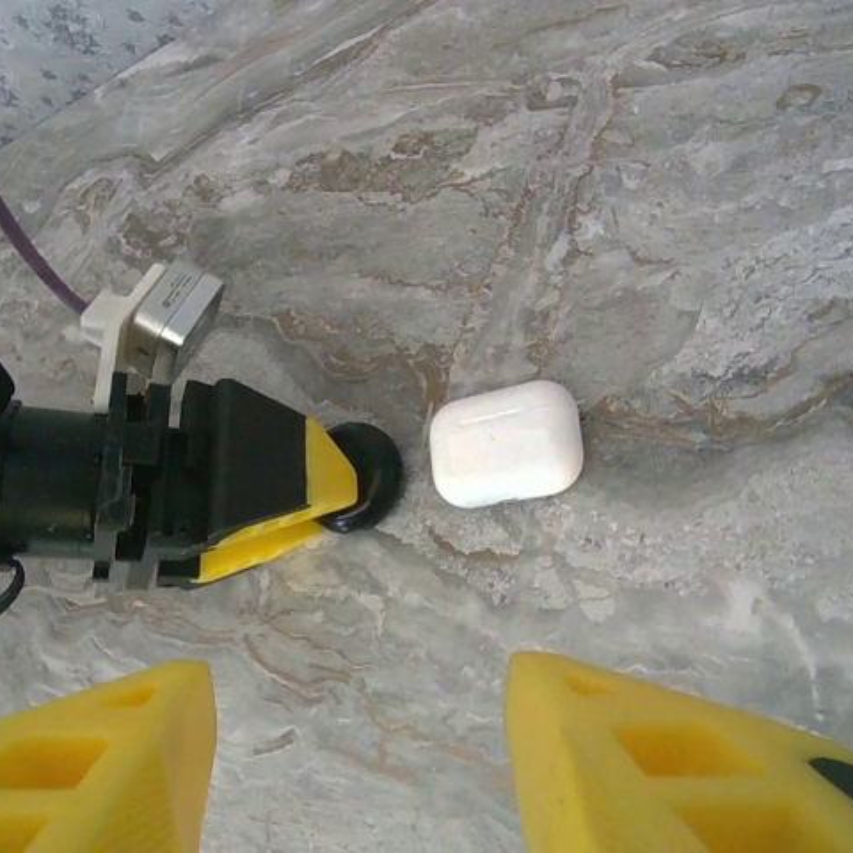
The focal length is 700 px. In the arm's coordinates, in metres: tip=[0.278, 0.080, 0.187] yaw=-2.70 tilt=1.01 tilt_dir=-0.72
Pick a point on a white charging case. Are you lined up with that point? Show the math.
White charging case: pixel (505, 445)
Going straight down, the gripper lands at: (642, 723)
Offset right in the image ≈ -0.027 m
Offset up in the image ≈ 0.097 m
Image right, in the arm's axes = (cos(yaw), sin(yaw)) = (cos(-2.70), sin(-2.70)) = (-0.904, -0.427)
Image up, in the arm's axes = (-sin(yaw), cos(yaw)) = (0.427, -0.904)
Move = offset right · image right + offset up · image up = -0.027 · (-0.904, -0.427) + 0.097 · (0.427, -0.904) = (0.066, -0.076) m
New position = tip + move = (0.278, 0.080) + (0.066, -0.076) = (0.344, 0.004) m
Length of the move = √(0.066² + (-0.076)²) = 0.101 m
Lined up (within 0.02 m)? 0.101 ≥ 0.02, so no
